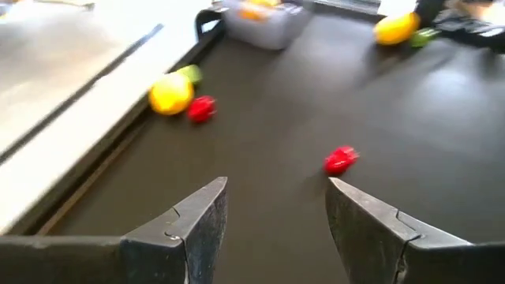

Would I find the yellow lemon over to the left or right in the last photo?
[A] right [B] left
B
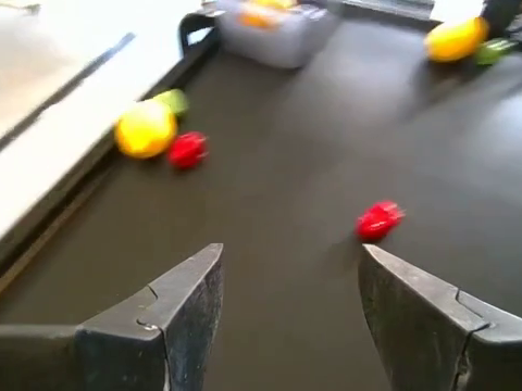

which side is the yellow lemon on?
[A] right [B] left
B
